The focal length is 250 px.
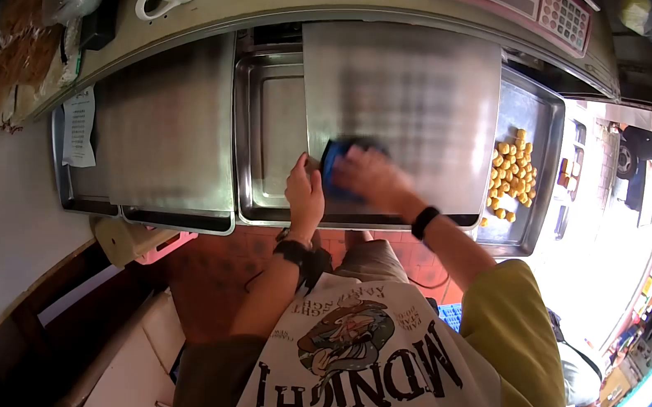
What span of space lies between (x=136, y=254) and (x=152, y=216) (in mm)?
385

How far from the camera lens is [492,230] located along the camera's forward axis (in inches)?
29.06

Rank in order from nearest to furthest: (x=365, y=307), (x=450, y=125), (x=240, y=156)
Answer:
(x=365, y=307), (x=450, y=125), (x=240, y=156)

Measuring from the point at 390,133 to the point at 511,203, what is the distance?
0.559m

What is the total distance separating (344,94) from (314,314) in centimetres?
37.7

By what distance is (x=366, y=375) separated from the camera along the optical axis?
195mm

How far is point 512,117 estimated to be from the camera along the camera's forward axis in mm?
610

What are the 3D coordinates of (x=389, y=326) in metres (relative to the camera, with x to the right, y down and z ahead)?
(0.071, 0.138, 0.254)

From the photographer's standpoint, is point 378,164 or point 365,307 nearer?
point 365,307

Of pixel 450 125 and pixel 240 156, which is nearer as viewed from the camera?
pixel 450 125

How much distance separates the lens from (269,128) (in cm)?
55.7

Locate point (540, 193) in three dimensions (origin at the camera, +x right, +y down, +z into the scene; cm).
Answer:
(77.5, -4.1, 67.4)

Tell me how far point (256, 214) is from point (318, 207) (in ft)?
0.718

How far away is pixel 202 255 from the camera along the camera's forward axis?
4.407ft

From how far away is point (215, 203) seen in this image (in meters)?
0.510

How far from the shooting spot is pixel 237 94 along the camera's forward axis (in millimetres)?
499

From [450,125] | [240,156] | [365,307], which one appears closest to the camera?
[365,307]

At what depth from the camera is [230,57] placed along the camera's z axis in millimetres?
403

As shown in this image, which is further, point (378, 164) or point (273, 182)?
point (273, 182)

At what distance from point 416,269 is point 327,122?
1156 millimetres

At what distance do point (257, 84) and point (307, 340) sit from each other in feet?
1.723

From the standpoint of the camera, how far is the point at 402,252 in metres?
1.363

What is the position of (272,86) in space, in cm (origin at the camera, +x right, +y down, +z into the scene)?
(-12.1, -26.6, 52.6)
